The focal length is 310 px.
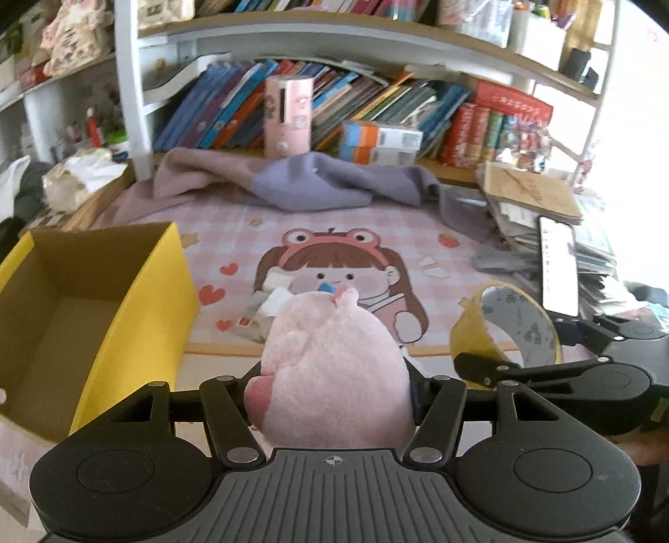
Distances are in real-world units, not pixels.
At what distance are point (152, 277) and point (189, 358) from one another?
4.12 inches

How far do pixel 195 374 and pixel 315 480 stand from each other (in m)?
0.27

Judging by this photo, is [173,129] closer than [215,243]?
No

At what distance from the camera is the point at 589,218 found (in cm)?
42.9

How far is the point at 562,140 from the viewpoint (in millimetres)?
546

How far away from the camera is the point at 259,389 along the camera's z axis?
95mm

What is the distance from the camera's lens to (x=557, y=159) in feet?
1.81

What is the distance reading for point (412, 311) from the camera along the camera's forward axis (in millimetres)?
363

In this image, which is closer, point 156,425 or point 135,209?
point 156,425

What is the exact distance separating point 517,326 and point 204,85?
0.66 m

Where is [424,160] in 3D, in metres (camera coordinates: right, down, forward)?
(0.190, -0.277, 0.614)

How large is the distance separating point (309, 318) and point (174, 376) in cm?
23.1

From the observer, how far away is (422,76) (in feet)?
1.72

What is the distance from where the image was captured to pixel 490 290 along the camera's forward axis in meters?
0.22

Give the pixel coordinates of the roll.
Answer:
(502, 333)

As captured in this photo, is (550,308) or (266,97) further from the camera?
(266,97)

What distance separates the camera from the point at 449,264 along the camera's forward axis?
0.43 metres

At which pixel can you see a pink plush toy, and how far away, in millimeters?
(335, 368), 96 millimeters

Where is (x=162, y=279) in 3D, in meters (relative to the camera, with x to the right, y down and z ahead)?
(-0.151, -0.008, 0.241)
